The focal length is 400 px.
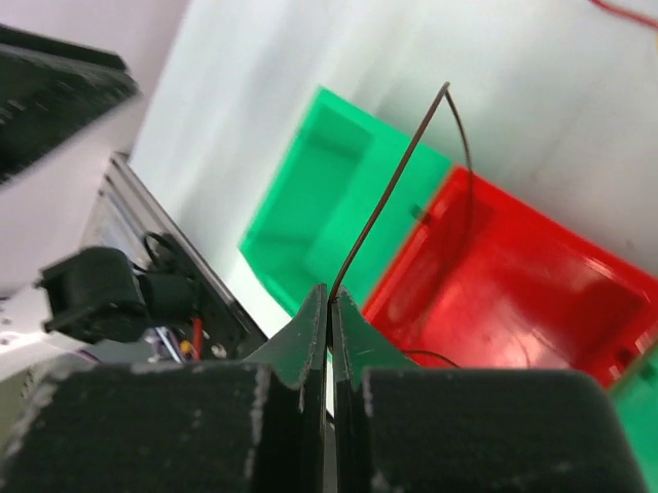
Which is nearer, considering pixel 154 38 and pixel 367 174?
pixel 367 174

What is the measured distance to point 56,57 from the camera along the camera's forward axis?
18.3cm

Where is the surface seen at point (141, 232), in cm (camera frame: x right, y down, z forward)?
(-27.3, -2.3, 56.8)

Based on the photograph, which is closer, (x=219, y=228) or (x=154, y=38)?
(x=219, y=228)

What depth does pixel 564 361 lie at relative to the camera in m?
0.249

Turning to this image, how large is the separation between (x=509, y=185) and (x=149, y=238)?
449 mm

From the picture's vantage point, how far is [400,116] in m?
0.332

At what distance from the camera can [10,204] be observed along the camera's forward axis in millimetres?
584

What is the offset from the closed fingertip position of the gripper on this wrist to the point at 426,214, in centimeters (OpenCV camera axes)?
(5.4, -3.7, 8.0)

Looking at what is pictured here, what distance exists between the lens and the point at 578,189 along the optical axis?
252 mm

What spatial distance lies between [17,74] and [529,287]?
11.76 inches

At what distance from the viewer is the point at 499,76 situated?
0.286m

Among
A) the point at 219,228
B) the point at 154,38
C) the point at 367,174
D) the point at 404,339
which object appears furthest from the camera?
the point at 154,38

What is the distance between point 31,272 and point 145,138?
316mm

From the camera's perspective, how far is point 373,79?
349 millimetres

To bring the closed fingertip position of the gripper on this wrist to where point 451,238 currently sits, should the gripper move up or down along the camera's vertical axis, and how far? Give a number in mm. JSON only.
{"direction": "up", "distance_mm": 23}

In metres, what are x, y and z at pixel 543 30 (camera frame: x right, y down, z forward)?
(0.142, -0.149, 0.269)

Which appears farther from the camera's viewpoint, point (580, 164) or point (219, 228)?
point (219, 228)

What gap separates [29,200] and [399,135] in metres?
0.611

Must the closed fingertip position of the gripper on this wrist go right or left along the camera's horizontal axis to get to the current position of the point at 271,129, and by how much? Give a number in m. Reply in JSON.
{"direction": "left", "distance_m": 0.064}

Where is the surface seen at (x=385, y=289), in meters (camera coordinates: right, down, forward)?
(0.031, 0.024, 0.241)

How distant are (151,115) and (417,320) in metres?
0.492

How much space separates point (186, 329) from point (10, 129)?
12.69 inches

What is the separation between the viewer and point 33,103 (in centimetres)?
18.1

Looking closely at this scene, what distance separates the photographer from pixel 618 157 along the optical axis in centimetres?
24.0

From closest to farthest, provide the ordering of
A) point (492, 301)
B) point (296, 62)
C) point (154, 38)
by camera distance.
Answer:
point (492, 301)
point (296, 62)
point (154, 38)

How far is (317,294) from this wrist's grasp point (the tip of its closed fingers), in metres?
0.020
